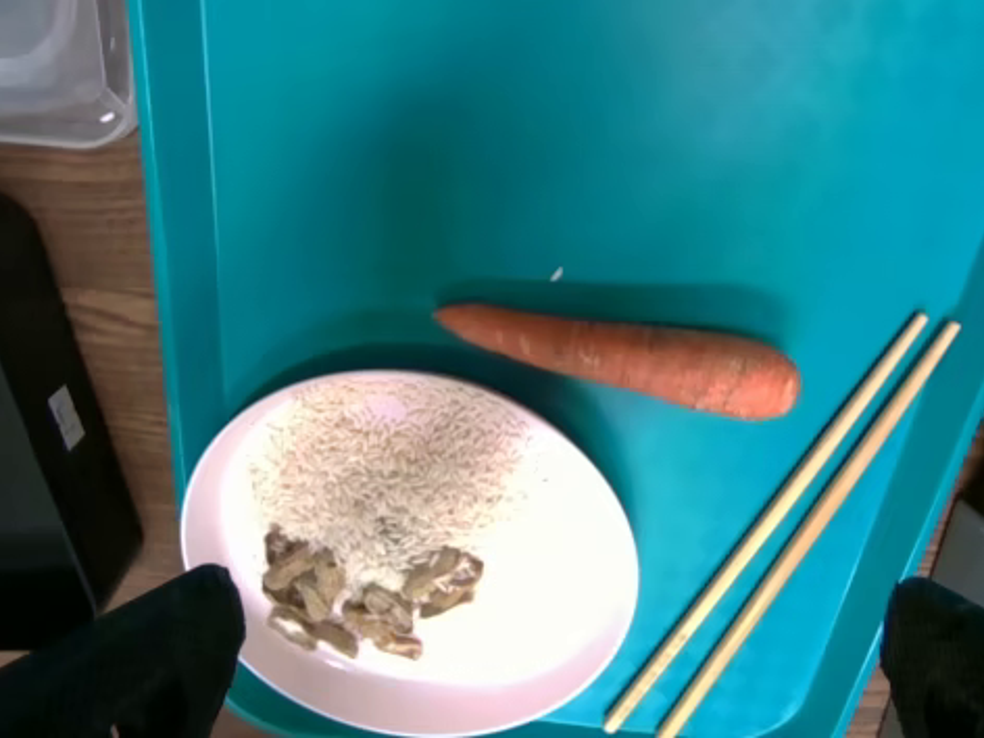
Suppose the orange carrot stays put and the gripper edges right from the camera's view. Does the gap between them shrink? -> yes
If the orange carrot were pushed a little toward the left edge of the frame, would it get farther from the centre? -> no
